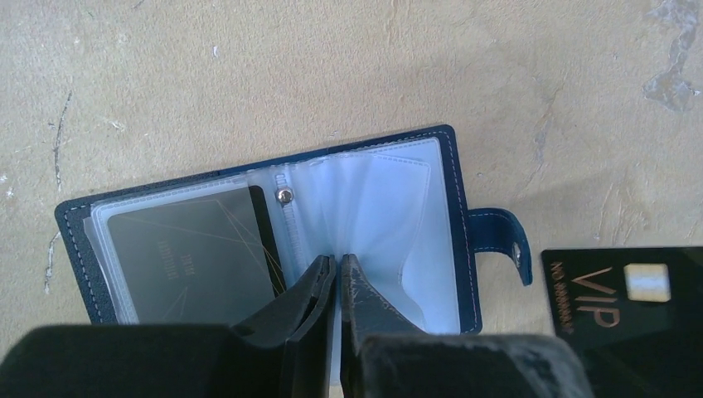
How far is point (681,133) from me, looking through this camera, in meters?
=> Maybe 0.191 meters.
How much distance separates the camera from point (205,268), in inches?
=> I'd say 5.3 inches.
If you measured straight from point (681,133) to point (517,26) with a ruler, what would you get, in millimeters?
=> About 115 millimeters.
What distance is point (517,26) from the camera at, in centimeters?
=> That's 16.1 centimeters.
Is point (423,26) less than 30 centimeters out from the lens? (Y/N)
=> Y
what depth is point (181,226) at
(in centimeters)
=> The camera is 13.1 centimeters from point (181,226).
